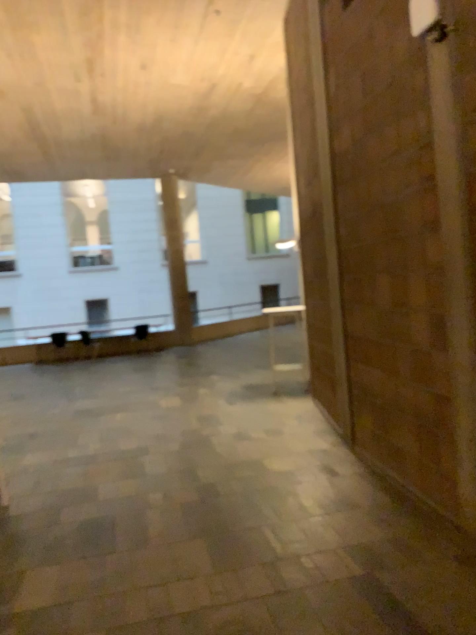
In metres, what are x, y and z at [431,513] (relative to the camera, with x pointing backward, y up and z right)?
(-3.39, -1.25, 1.22)

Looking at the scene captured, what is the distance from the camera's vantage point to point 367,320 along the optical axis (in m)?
4.21

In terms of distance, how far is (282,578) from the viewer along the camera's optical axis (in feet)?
9.30

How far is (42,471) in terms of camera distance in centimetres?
476

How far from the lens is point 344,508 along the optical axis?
359 centimetres

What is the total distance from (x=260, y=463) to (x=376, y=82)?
3.10 m

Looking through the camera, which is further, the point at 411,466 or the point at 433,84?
the point at 411,466

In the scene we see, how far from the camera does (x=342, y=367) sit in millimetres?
4871

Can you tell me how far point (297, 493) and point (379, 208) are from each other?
2.13 metres

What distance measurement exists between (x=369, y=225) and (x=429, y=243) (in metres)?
0.89

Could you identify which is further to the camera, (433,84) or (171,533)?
(171,533)

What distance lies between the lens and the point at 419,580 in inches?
106

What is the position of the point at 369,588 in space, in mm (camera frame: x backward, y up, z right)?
(-2680, -1364, 654)

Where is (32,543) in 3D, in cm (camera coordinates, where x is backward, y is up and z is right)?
(-345, -147, -133)

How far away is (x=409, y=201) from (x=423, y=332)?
824 millimetres

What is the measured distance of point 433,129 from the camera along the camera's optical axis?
2.94 meters

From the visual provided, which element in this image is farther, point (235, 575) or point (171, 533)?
point (171, 533)

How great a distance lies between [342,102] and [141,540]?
3.56 m

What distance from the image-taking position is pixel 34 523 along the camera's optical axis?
147 inches

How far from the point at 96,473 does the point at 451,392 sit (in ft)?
9.98

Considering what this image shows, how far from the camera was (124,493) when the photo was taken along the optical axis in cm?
415
